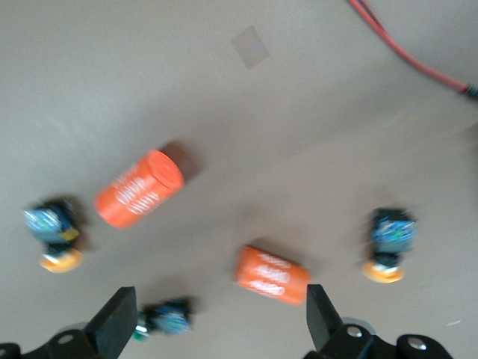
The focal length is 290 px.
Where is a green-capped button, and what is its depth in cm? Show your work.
Position in the image: (168, 317)
Edge pixels: (159, 303), (164, 333)
Size in pixels = √((164 − 159)² + (333 − 303)²) = 30 px
Actual size ≈ 3.9 cm
Depth = focal length × actual size ÷ size in pixels = 290 × 3.9 ÷ 30 = 37.7 cm
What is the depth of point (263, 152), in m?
0.30
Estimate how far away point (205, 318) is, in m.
0.41
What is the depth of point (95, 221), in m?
0.35
